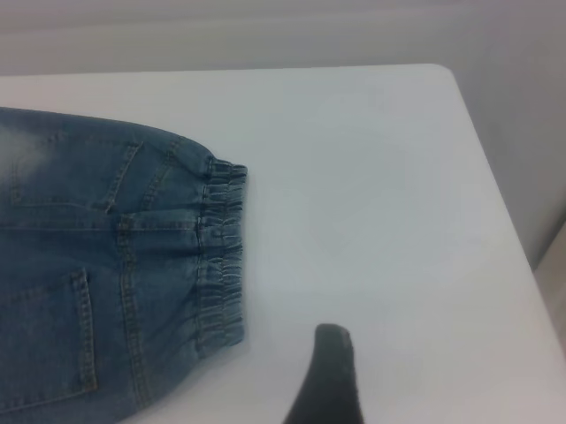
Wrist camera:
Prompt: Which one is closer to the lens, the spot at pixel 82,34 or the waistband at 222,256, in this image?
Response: The waistband at 222,256

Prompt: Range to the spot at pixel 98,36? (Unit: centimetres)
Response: About 78.5 centimetres

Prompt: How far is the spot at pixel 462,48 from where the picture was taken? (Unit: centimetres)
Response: About 81.2 centimetres

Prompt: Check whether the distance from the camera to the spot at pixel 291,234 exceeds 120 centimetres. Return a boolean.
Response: False

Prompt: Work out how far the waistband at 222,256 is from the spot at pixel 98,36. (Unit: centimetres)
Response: About 44.7 centimetres

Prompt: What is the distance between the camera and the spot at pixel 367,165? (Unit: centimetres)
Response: About 61.8 centimetres

